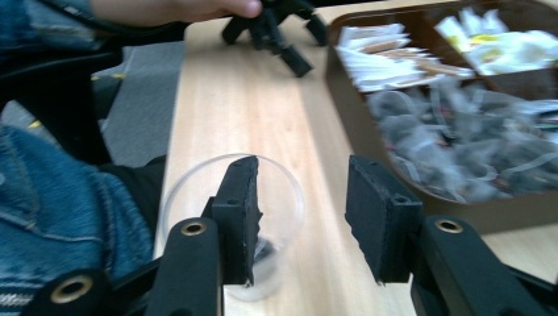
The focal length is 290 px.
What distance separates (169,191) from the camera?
263 mm

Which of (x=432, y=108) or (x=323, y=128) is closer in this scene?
(x=432, y=108)

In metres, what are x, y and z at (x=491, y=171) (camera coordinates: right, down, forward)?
(0.151, 0.010, 0.201)

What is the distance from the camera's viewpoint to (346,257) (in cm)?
21.8

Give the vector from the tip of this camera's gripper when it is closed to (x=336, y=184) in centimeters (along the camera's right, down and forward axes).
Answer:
(4.3, 1.8, 14.5)

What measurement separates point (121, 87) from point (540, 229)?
1574 mm

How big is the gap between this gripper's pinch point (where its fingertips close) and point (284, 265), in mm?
128

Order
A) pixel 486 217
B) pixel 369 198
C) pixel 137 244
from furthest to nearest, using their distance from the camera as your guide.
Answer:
pixel 137 244 > pixel 486 217 > pixel 369 198

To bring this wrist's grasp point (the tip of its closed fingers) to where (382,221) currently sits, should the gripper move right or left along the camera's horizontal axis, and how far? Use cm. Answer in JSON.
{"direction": "right", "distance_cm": 1.9}

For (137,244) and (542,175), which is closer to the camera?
(542,175)

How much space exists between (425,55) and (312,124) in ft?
0.49

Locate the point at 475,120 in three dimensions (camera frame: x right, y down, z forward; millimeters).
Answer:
(161, -30, 231)

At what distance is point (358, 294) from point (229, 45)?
35.8cm

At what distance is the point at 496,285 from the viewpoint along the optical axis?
0.05 meters

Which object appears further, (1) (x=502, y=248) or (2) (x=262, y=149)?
(2) (x=262, y=149)

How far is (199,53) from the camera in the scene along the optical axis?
0.40 m

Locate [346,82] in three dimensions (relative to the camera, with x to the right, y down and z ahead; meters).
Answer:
(0.063, -0.070, 0.265)

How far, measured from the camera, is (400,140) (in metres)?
0.22

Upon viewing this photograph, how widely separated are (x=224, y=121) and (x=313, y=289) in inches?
7.61

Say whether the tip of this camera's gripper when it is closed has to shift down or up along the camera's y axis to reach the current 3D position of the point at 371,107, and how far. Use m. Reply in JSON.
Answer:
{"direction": "up", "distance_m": 0.049}

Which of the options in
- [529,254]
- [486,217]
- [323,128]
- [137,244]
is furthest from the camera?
[323,128]

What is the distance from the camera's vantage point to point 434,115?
0.823ft

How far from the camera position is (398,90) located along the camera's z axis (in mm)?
256

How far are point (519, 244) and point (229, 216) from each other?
0.816ft

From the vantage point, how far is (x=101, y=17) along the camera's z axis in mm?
322

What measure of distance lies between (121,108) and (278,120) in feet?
4.03

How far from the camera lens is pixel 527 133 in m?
0.21
